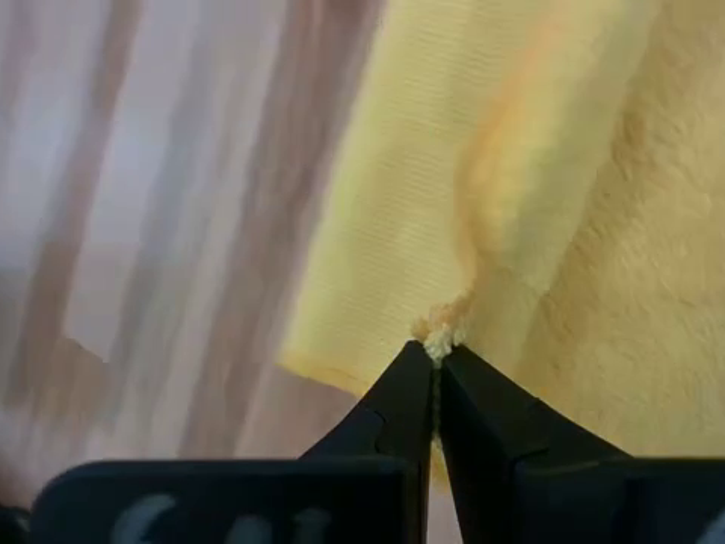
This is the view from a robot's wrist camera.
**How far is the surface at [47, 238] from where the picture was taken? (Unit: centimeters)**
It's roughly 26.8 centimetres from the lens.

**Estimate the distance between the camera and the surface at [499, 79]. (Unit: centimeters)**
14.3 centimetres.

**Distance, the surface at [499, 79] to the surface at [372, 88]? (Unit: centimeters)**
It comes to 4.2 centimetres.

**Distance to the surface at [27, 487] exceeds distance to the surface at [372, 88] by how much? (Unit: centimeters)**
Something like 9.7 centimetres.

**Please tell me the depth of the surface at [701, 346] as seen from the camera. (Unit: centimeters)**
It's roughly 11.6 centimetres from the lens.

**Tell me the distance from the viewpoint to the surface at [413, 120]. (Unit: centimeters)**
About 15.6 centimetres.

**Let me know the depth of the surface at [340, 126]. (Unit: centimeters)**
Somewhere near 17.8 centimetres.

